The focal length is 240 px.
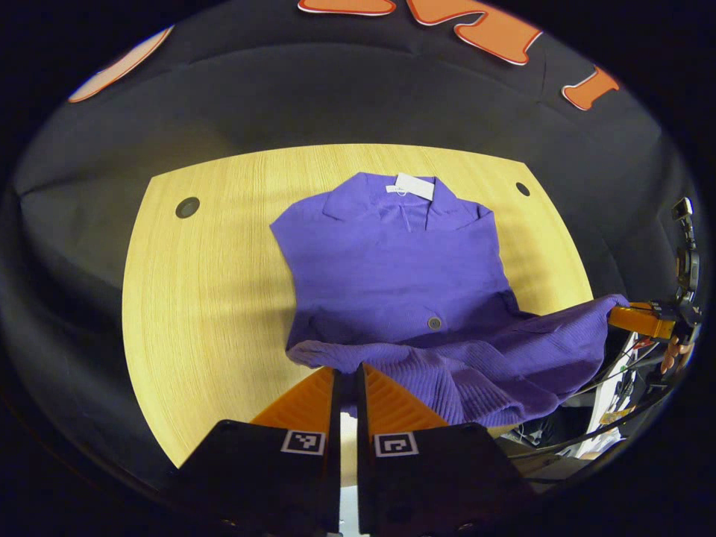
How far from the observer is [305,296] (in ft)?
1.176

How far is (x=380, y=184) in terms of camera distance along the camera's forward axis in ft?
1.528

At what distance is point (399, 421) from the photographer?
8.4cm

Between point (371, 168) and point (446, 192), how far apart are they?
6.91 inches

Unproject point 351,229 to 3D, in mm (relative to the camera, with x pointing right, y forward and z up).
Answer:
(-11, 414, 78)

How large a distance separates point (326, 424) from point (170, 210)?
558 millimetres

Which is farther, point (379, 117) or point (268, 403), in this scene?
point (379, 117)

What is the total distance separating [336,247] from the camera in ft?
1.311

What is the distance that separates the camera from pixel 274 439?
0.062m

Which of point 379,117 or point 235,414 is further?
point 379,117

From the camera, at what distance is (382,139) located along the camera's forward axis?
50.7 cm

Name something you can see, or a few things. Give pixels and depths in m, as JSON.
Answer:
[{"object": "purple knit garment", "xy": [395, 261], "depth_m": 0.405}, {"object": "wooden table", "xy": [210, 298], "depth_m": 0.347}, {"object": "white label", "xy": [414, 186], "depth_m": 0.475}]

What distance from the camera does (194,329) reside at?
12.63 inches

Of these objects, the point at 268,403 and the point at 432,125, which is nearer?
the point at 268,403

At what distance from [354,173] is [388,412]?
49.5 cm

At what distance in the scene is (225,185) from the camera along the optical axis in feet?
1.416

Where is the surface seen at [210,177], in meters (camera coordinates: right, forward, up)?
(-0.335, 0.434, 0.241)

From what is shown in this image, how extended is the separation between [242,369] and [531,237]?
0.712 meters
